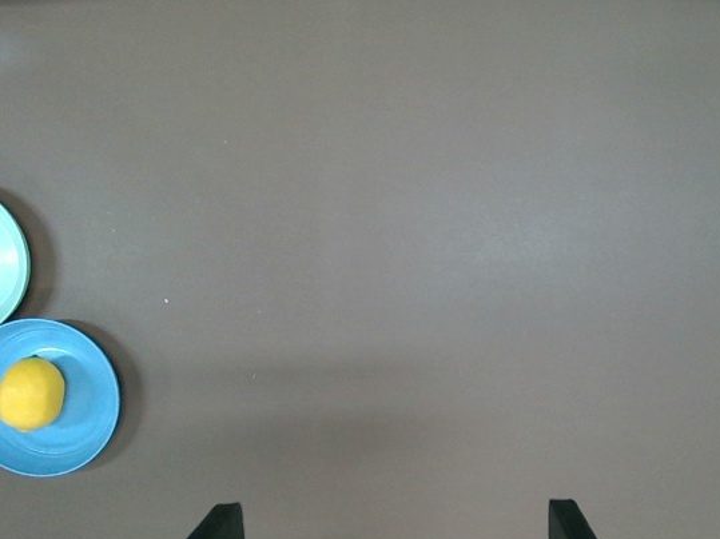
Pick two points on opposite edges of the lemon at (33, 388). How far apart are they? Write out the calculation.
Physical size ≈ 8.8 cm
Edges: (33, 356), (33, 430)
Size in the image = 430 − 356 = 74 px
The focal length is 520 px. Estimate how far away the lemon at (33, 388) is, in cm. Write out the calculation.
Depth = focal length × physical size / size in the image = 520 × 8.8 / 74 = 61.8 cm
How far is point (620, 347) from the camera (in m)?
0.64
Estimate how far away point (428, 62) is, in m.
0.62
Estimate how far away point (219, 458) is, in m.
0.66
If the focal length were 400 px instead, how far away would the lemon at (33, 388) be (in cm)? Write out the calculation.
Depth = focal length × physical size / size in the image = 400 × 8.8 / 74 = 47.6 cm
